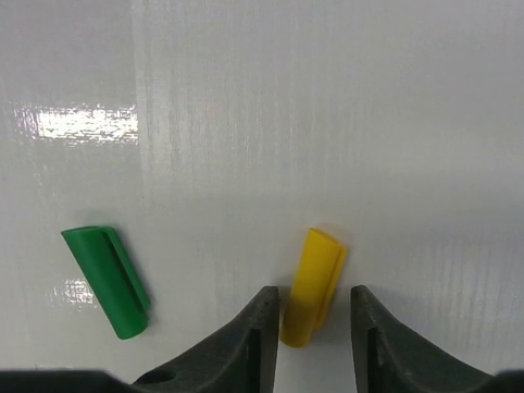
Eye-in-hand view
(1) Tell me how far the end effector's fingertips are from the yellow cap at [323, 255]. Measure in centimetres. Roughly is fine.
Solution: 2
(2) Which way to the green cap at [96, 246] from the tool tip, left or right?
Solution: left
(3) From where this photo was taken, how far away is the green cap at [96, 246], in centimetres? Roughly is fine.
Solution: 14
